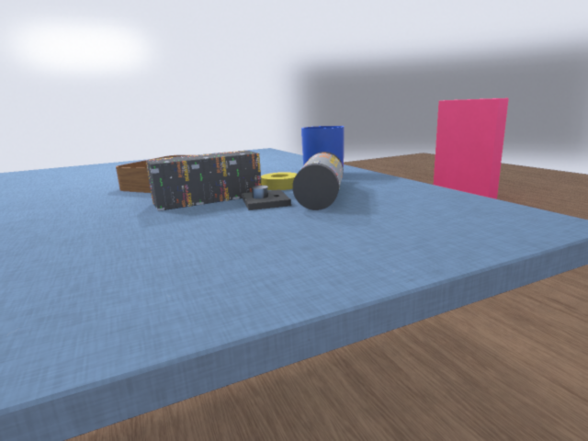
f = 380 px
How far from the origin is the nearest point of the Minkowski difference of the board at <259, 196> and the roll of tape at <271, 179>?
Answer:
37 millimeters
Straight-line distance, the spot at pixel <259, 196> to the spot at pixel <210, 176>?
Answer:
81 millimeters
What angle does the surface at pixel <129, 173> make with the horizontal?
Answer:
89°
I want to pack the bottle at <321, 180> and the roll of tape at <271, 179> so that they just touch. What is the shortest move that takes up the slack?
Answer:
21 millimeters
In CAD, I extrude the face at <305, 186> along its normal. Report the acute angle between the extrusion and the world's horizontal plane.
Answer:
0°
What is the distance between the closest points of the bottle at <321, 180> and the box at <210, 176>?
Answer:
65 millimeters
